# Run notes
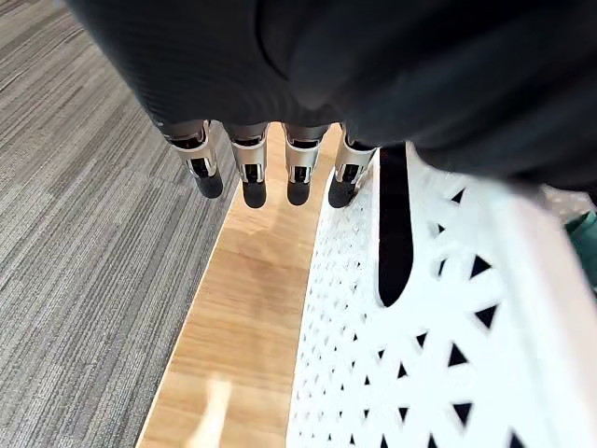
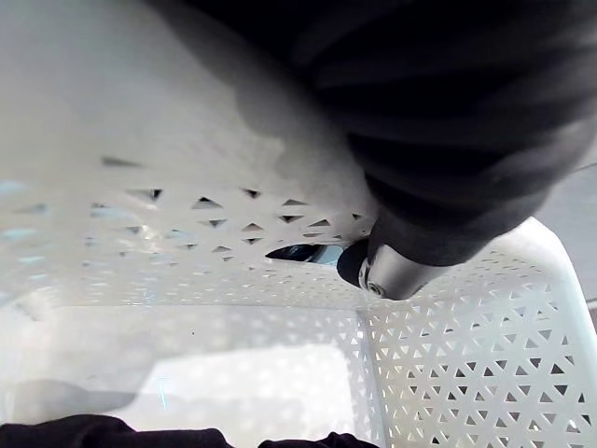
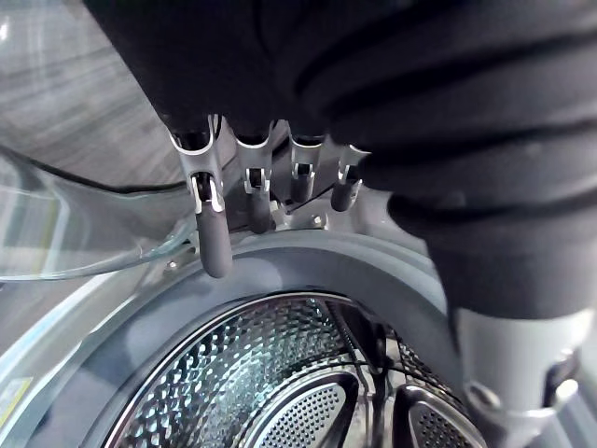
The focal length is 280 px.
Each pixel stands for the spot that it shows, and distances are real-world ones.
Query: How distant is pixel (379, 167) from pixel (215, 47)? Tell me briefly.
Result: As the crow flies, pixel (215, 47) to pixel (379, 167) is 0.047 m.
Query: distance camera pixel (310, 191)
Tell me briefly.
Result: The distance from the camera to pixel (310, 191) is 0.202 m.
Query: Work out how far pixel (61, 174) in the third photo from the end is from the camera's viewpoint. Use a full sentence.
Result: From the lens, pixel (61, 174) in the third photo from the end is about 0.859 m away.
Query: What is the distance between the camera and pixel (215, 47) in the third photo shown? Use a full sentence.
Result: Seen from the camera, pixel (215, 47) in the third photo shown lies at a depth of 0.066 m.
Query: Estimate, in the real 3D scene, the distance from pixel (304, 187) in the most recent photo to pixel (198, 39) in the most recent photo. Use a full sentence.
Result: The actual distance between pixel (304, 187) in the most recent photo and pixel (198, 39) in the most recent photo is close to 0.129 m.
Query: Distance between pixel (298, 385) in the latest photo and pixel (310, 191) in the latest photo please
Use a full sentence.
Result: From pixel (298, 385) in the latest photo to pixel (310, 191) in the latest photo it is 0.473 m.
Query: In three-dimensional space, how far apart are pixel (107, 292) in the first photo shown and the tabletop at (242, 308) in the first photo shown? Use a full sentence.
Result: The distance separating pixel (107, 292) in the first photo shown and the tabletop at (242, 308) in the first photo shown is roughly 0.730 m.
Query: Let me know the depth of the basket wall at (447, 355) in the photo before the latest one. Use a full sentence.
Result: Relative to the camera, the basket wall at (447, 355) in the photo before the latest one sits at a depth of 0.217 m.
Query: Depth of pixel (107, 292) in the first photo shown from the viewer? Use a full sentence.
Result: The scene depth at pixel (107, 292) in the first photo shown is 0.756 m.
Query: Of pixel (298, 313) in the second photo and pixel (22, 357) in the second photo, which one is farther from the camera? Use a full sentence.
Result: For pixel (22, 357) in the second photo versus pixel (298, 313) in the second photo, the deeper object is pixel (298, 313) in the second photo.
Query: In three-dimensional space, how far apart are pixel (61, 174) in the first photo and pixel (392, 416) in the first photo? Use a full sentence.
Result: The segment joining pixel (61, 174) in the first photo and pixel (392, 416) in the first photo has a length of 1.117 m.
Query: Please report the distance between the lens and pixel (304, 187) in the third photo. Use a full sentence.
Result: The estimated depth of pixel (304, 187) in the third photo from the camera is 0.191 m.
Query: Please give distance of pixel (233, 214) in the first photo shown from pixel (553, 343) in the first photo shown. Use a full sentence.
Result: A string stretched from pixel (233, 214) in the first photo shown to pixel (553, 343) in the first photo shown would measure 0.229 m.
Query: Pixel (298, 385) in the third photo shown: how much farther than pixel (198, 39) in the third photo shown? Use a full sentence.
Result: The extra depth of pixel (298, 385) in the third photo shown over pixel (198, 39) in the third photo shown is 0.482 m.
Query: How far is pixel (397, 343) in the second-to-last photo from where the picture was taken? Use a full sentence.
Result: From the lens, pixel (397, 343) in the second-to-last photo is about 0.259 m away.
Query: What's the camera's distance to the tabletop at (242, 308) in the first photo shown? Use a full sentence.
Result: Seen from the camera, the tabletop at (242, 308) in the first photo shown lies at a depth of 0.215 m.
